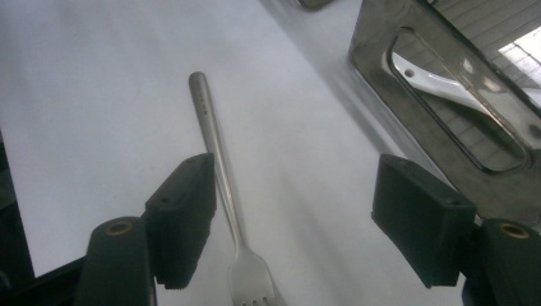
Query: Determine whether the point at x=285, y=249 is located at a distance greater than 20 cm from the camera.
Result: No.
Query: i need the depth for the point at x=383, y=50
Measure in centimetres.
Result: 15.9 cm.
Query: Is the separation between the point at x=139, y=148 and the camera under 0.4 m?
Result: Yes.
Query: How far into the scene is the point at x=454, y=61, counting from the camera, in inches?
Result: 4.7 in.
